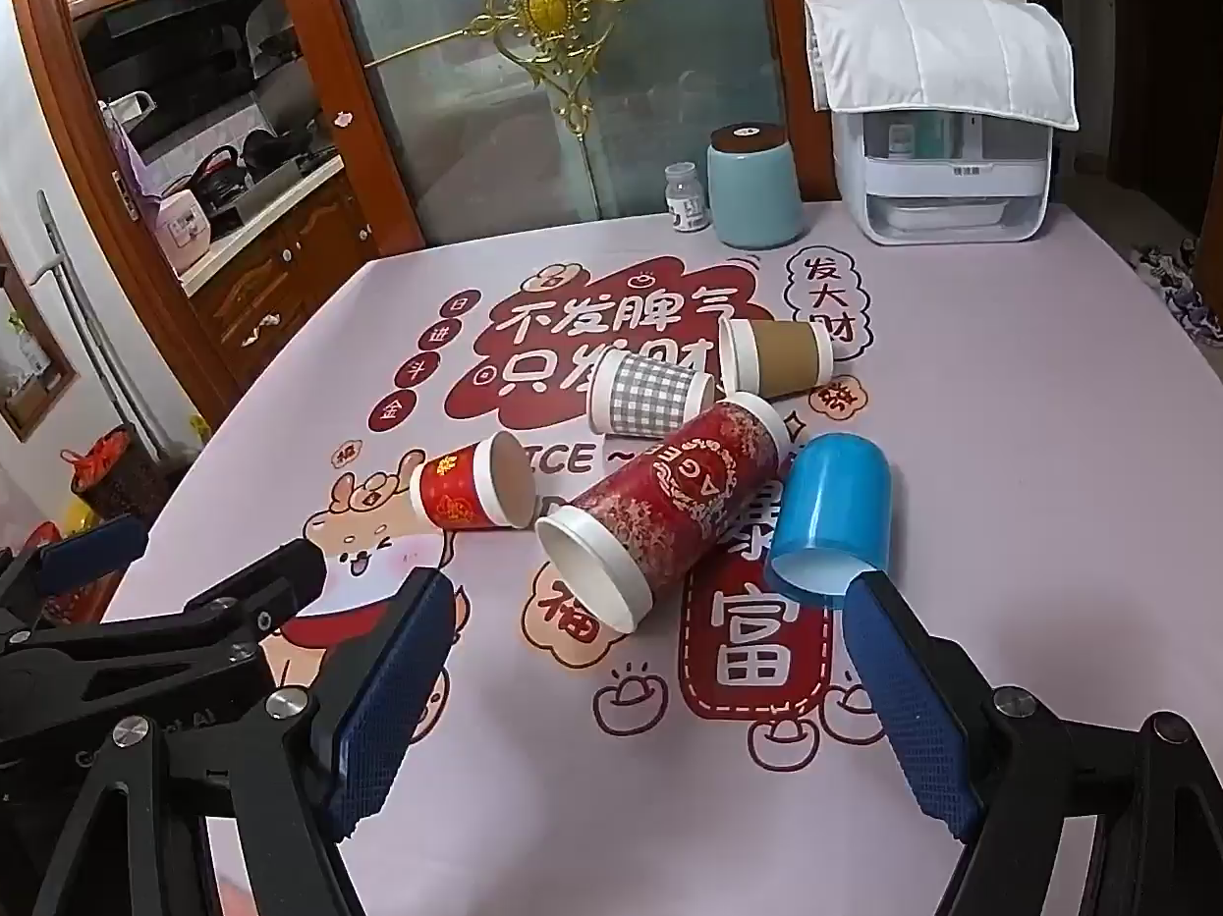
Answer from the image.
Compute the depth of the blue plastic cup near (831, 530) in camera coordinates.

327 mm, roughly.

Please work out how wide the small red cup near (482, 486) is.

Probably around 62 mm.

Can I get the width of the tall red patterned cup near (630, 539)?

Something like 71 mm.

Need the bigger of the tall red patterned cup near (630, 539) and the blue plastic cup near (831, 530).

The tall red patterned cup, in real size.

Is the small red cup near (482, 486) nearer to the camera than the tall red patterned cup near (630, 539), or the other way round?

The tall red patterned cup is closer to the camera.

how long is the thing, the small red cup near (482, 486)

About 97 mm, I think.

